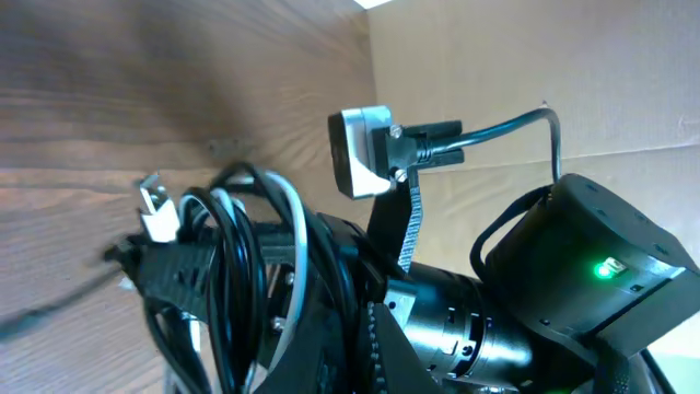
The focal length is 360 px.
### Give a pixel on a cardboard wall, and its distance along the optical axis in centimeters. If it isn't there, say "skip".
(525, 66), 72.0 centimetres

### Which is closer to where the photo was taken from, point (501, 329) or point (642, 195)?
point (501, 329)

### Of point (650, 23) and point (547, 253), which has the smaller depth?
point (547, 253)

